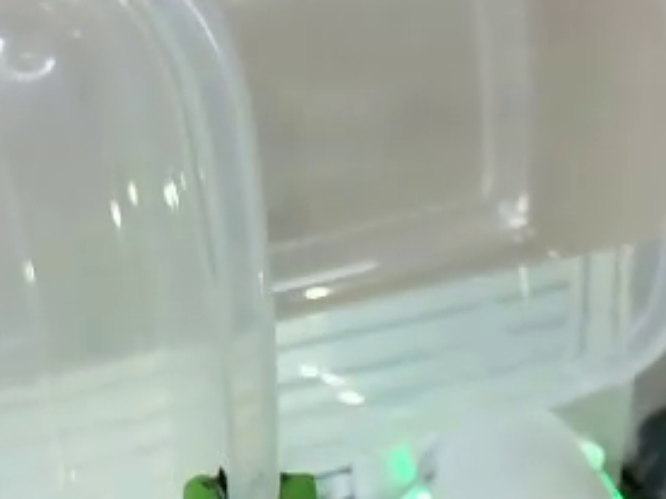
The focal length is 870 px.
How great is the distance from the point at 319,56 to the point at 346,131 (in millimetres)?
36

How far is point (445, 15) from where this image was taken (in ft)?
1.209

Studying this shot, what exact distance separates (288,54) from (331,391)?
16.5cm

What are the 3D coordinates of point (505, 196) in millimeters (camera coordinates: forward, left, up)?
(413, -83, 26)

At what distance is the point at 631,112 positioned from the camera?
413 millimetres

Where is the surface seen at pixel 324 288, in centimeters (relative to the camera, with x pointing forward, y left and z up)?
(40.5, 0.4, -1.8)

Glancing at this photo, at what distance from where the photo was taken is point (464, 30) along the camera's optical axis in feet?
1.229

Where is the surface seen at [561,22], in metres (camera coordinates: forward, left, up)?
(0.386, -0.106, 0.105)

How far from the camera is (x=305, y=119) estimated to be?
0.370 metres

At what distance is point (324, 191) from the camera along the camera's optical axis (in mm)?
386

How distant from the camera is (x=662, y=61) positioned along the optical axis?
402 millimetres

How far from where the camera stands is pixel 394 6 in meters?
0.361

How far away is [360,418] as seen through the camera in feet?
1.412

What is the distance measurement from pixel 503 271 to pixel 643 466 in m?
1.536

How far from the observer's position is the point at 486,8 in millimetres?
373
